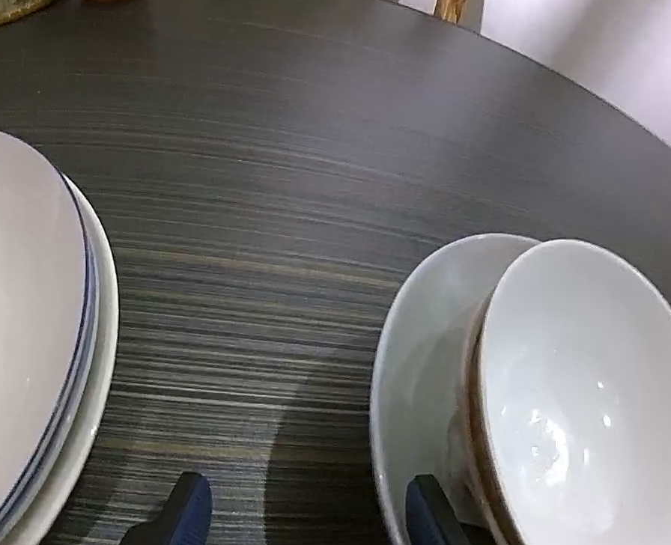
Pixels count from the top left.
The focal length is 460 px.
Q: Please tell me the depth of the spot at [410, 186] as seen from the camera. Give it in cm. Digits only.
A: 25
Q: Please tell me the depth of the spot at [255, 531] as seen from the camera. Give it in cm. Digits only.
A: 13
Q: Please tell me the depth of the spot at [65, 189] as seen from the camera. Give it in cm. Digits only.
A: 12
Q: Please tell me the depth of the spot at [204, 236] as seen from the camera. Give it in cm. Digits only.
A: 19
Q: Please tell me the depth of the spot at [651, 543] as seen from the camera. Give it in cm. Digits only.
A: 10
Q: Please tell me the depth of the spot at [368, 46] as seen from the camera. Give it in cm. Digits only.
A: 35
